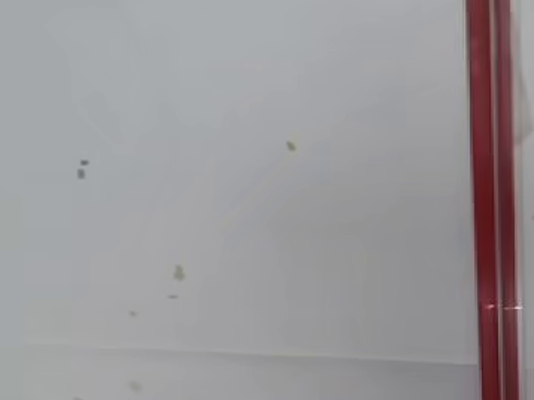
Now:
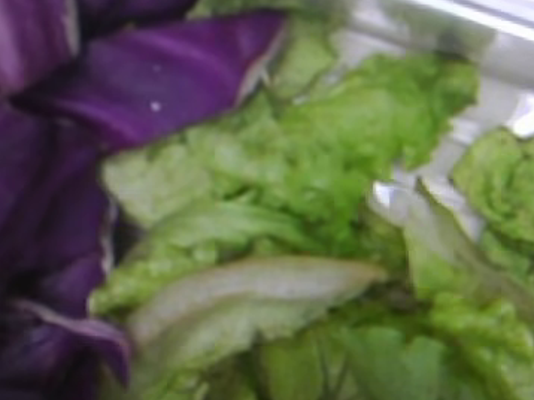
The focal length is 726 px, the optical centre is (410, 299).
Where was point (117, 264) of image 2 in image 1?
out of view
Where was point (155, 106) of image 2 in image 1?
out of view
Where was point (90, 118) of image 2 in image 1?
out of view
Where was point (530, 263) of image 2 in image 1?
out of view
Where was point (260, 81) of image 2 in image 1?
out of view
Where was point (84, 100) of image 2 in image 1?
out of view
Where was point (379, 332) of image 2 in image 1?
out of view
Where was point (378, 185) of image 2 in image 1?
out of view
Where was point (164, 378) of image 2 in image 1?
out of view
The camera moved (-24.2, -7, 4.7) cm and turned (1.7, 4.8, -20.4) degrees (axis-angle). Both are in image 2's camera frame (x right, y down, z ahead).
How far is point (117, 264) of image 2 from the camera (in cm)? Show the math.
Match in image 1: out of view, so can't triangulate
Estimated depth: about 11.9 cm
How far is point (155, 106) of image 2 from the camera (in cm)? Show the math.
Match in image 1: out of view, so can't triangulate
Estimated depth: about 11.2 cm
